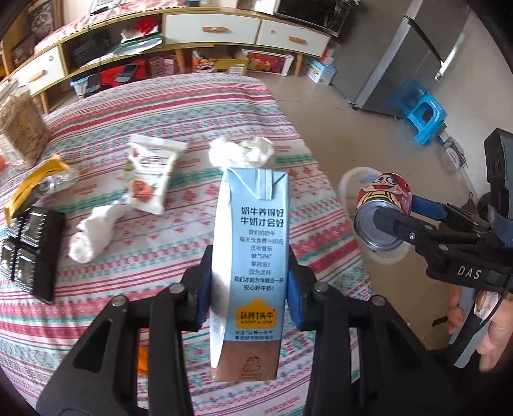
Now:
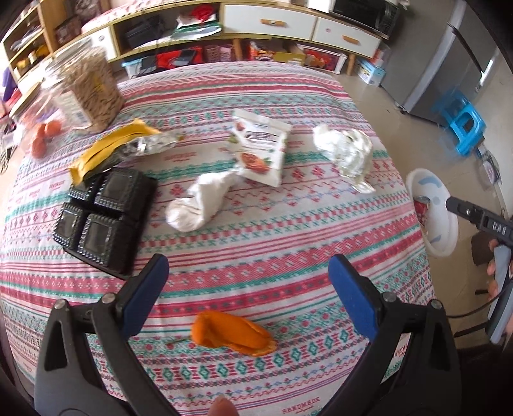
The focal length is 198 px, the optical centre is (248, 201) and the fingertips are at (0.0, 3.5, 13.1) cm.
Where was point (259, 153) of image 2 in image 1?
[149, 178]
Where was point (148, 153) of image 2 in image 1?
[57, 190]
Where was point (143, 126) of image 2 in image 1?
[58, 161]
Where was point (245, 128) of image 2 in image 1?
[140, 153]
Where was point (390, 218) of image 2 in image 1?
[307, 232]
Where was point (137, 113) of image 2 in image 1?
[58, 146]
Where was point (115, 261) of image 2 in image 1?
[38, 290]
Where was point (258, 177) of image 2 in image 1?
[142, 206]
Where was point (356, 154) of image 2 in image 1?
[250, 166]
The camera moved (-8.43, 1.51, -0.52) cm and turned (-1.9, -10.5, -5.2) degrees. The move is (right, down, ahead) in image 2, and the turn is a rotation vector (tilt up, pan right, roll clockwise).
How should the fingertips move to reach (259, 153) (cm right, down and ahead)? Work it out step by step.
Same point in image 1: (149, 178)
Lens distortion: too large to triangulate
Depth by eye ≈ 22.8 cm
Right of the camera ≈ 1.3 cm
Down from the camera ≈ -5.7 cm
From the fingertips = (right, down, depth) - fingertips = (1.3, -5.7, 22.8) - (0.0, 3.5, 13.1) = (1.3, -9.2, 9.7) cm
If I closed now, would that point be between the fingertips? no
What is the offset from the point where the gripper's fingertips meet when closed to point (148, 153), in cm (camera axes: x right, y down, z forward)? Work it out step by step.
Same point in image 1: (57, 190)
Lens distortion: too large to triangulate
Depth by eye ≈ 19.4 cm
Right of the camera ≈ -10.9 cm
Down from the camera ≈ -5.3 cm
From the fingertips = (right, down, depth) - fingertips = (-10.9, -5.3, 19.4) - (0.0, 3.5, 13.1) = (-10.9, -8.8, 6.3) cm
If I closed now, would that point be between the fingertips? no
